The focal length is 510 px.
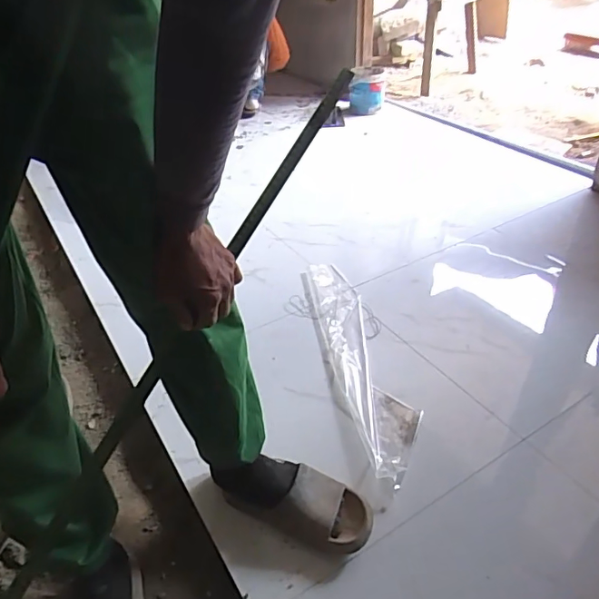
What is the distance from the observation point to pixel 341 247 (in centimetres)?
166.5

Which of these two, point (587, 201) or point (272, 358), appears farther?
point (587, 201)

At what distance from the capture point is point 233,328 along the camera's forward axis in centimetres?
78.8

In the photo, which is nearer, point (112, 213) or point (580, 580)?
point (112, 213)

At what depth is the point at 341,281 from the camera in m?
1.468

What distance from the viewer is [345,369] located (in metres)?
1.193

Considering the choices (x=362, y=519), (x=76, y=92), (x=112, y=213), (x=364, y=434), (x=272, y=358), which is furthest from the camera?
(x=272, y=358)

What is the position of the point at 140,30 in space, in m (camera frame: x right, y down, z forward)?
(-0.167, -0.283, 0.540)

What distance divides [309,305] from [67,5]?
978 mm

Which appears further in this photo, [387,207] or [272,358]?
[387,207]

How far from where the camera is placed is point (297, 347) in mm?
1266

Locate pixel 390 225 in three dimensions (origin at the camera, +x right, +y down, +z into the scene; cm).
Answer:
(42.1, -34.1, 236.8)

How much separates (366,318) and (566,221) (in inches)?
43.49

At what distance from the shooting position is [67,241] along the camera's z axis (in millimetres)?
1648

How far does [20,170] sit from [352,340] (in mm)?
880

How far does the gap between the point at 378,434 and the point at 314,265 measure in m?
0.643

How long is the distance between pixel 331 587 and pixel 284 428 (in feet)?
1.056

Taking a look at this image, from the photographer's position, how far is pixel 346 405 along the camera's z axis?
3.602 feet

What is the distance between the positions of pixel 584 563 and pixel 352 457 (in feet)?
1.992

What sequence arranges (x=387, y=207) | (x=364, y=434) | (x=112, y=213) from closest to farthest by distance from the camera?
(x=112, y=213)
(x=364, y=434)
(x=387, y=207)

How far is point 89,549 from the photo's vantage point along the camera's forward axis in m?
0.756

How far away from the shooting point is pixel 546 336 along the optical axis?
8.057ft

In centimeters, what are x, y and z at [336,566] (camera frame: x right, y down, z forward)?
(5.9, 43.0, 82.7)
